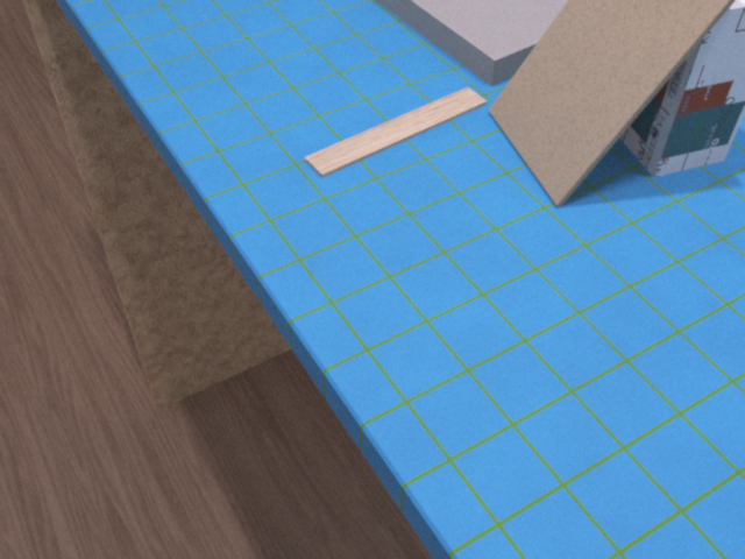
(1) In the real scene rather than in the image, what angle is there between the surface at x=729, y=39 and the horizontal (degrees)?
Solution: 90°
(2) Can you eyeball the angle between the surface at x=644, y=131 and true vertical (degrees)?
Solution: 0°
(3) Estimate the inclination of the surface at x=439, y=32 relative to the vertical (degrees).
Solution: 0°
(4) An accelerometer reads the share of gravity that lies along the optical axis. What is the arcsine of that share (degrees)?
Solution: 48°
